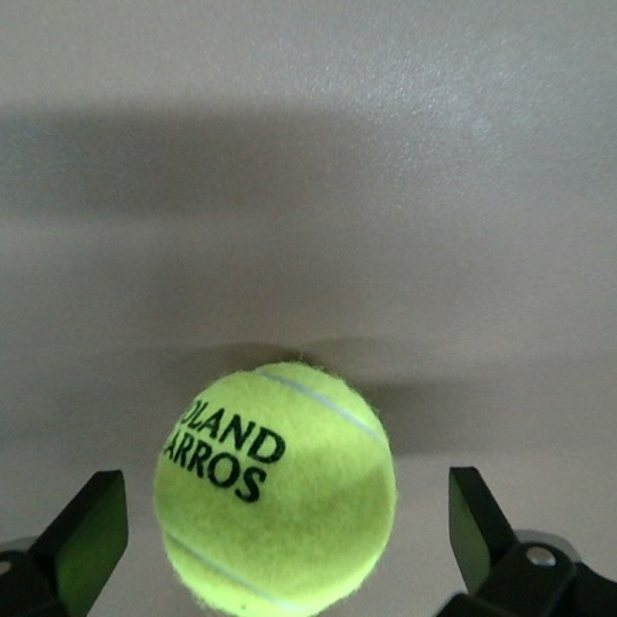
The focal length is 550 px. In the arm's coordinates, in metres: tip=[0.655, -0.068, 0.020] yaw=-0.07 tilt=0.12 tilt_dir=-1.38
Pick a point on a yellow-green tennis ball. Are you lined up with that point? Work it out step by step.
Yellow-green tennis ball: pixel (274, 497)
Spot straight below the gripper: (287, 478)
Gap right in the image: about -0.002 m
Gap up in the image: about 0.015 m, ignoring height (the point only appears below the landing spot because of the viewpoint)
Image right, in the arm's axes = (cos(yaw), sin(yaw)) = (cos(-0.07), sin(-0.07)) = (0.998, -0.070)
Image up, in the arm's axes = (-sin(yaw), cos(yaw)) = (0.070, 0.998)
Move = gap right * image right + gap up * image up = -0.002 * (0.998, -0.070) + 0.015 * (0.070, 0.998) = (-0.001, 0.015) m
Target = tip + move = (0.655, -0.068) + (-0.001, 0.015) = (0.654, -0.053) m
Distance to move = sqrt((-0.001)^2 + 0.015^2) = 0.015 m
Lined up (within 0.02 m)? 0.015 < 0.02, so yes
